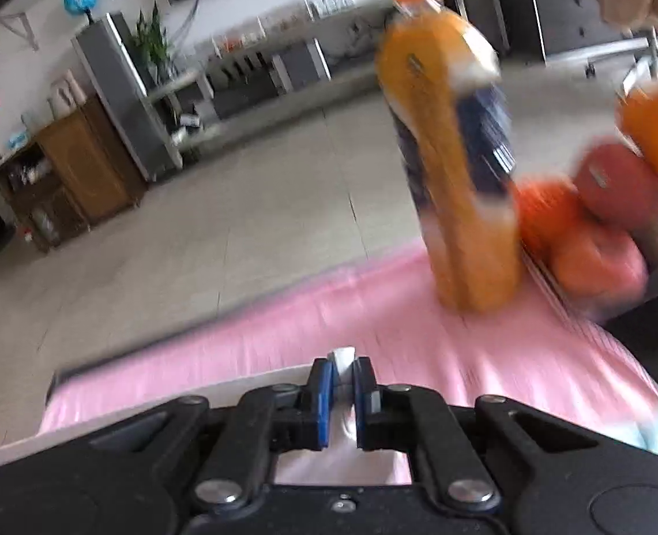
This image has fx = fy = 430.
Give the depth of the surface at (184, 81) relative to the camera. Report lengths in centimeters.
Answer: The depth is 184.9 centimeters.
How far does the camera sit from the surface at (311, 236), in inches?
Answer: Close to 50.1 inches.
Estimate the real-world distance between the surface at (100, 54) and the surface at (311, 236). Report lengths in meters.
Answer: Somewhere around 1.514 meters.
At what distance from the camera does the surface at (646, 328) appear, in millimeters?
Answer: Roughly 294 millimeters from the viewpoint.
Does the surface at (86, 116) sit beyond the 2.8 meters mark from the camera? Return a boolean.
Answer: false
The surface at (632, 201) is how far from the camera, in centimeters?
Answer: 29.1 centimeters, roughly.
